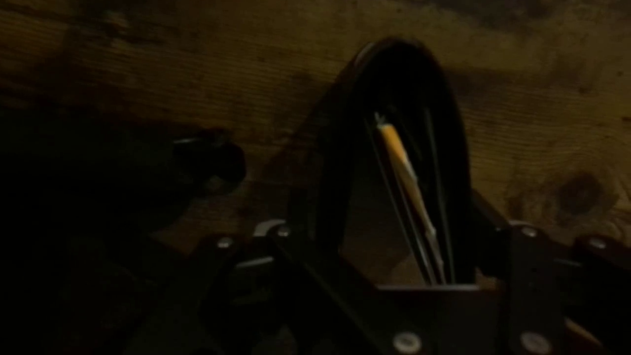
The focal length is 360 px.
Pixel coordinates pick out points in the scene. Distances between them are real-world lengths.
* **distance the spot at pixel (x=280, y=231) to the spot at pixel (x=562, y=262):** 8.7 cm
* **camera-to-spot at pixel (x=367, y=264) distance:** 22.6 cm
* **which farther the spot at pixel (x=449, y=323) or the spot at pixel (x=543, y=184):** the spot at pixel (x=543, y=184)
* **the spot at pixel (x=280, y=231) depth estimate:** 12.0 cm
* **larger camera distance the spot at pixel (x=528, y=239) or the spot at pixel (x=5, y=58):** the spot at pixel (x=5, y=58)
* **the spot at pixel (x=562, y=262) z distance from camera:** 10.9 cm
